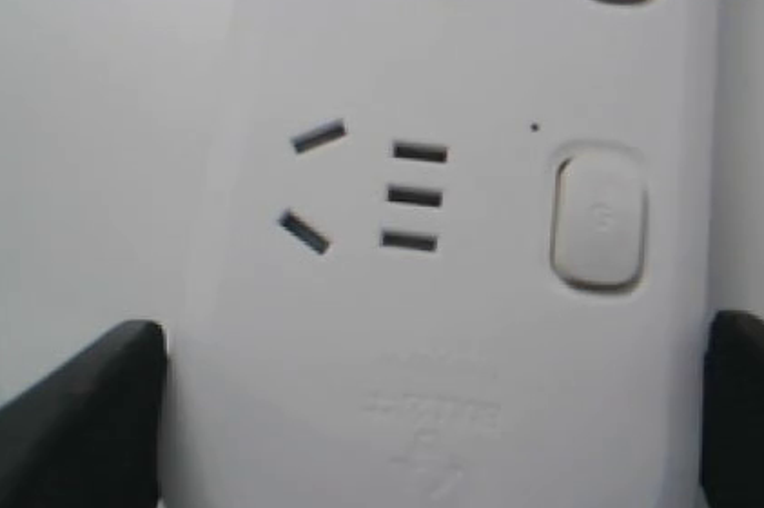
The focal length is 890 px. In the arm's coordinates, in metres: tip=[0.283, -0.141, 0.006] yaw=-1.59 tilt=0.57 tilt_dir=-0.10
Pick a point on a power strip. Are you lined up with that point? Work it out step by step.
Power strip: pixel (429, 383)
Going straight down, the gripper lands at: (437, 417)
Error right in the image ≈ -0.001 m
Error up in the image ≈ 0.005 m
Image right, in the arm's axes = (cos(yaw), sin(yaw)) = (cos(-1.59), sin(-1.59)) = (-0.019, -1.000)
Image up, in the arm's axes = (-sin(yaw), cos(yaw)) = (1.000, -0.019)
Move = error right × image right + error up × image up = -0.001 × (-0.019, -1.000) + 0.005 × (1.000, -0.019) = (0.005, 0.001) m
Goal = tip + move = (0.283, -0.141) + (0.005, 0.001) = (0.288, -0.140) m
Length of the move = √(0.005² + 0.001²) = 0.005 m
Lined up (within 0.02 m)? 0.005 < 0.02, so yes
